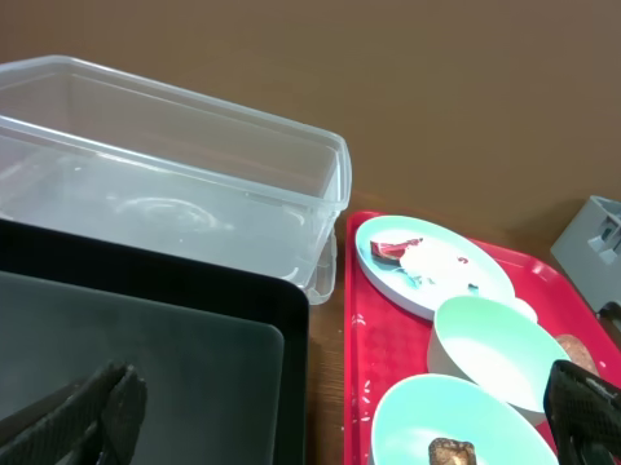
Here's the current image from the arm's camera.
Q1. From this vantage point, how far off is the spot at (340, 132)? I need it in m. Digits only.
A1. 0.585

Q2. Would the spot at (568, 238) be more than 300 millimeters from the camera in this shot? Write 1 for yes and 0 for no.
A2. 1

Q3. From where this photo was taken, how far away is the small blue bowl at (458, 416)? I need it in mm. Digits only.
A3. 273

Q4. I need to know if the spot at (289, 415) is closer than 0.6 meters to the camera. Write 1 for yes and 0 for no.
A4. 1

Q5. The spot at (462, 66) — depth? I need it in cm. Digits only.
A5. 52.8

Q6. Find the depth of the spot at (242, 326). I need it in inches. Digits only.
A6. 13.3

